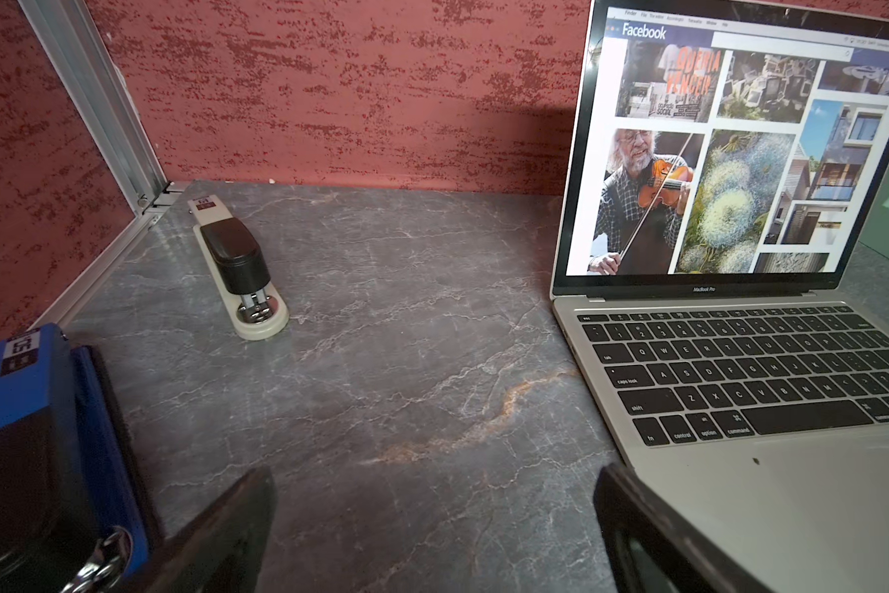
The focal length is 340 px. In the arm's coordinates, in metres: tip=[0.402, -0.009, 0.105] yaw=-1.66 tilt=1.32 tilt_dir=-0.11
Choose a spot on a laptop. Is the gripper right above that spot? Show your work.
Laptop: at (745, 106)
Where the gripper would land: (417, 569)
Offset right in the image ≈ 0.236 m
Offset up in the image ≈ 0.246 m
Image right, in the arm's axes = (cos(yaw), sin(yaw)) = (cos(-1.66), sin(-1.66)) = (-0.089, -0.996)
Image up, in the arm's axes = (-sin(yaw), cos(yaw)) = (0.996, -0.089)
Move = offset right × image right + offset up × image up = 0.236 × (-0.089, -0.996) + 0.246 × (0.996, -0.089) = (0.224, -0.257) m
Target = tip + move = (0.402, -0.009) + (0.224, -0.257) = (0.626, -0.266) m
Length of the move = √(0.224² + (-0.257)²) = 0.341 m
Lined up (within 0.02 m)? 0.341 ≥ 0.02, so no
